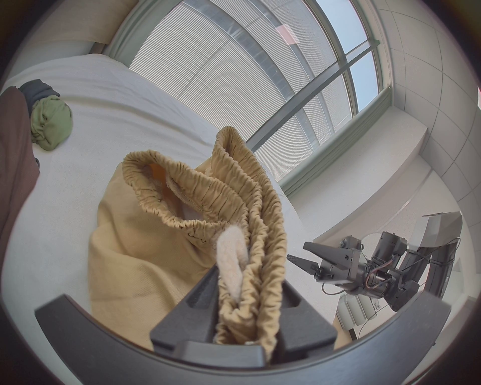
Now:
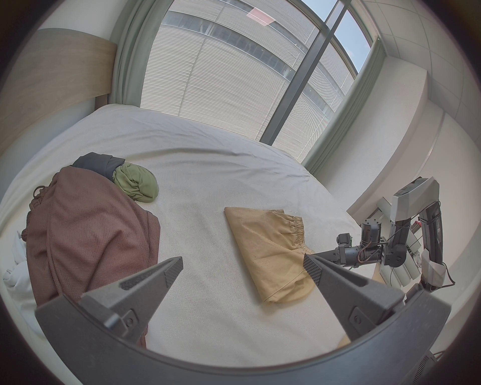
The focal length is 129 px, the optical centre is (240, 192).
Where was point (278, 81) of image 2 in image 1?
[278, 95]
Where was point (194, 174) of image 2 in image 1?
[127, 139]
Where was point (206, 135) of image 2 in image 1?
[178, 116]
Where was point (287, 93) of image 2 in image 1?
[283, 110]
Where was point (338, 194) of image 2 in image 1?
[304, 225]
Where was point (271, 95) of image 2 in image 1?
[266, 106]
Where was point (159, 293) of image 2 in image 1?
on the gripper
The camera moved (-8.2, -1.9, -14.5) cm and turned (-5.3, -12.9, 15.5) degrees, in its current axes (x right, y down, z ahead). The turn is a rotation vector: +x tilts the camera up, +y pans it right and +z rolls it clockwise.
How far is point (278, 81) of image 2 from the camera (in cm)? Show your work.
Match in image 1: (278, 95)
Lens distortion: too large to triangulate
Estimated depth ≈ 107.2 cm
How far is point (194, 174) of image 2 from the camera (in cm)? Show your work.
Match in image 1: (127, 139)
Lens distortion: too large to triangulate
Estimated depth ≈ 42.5 cm
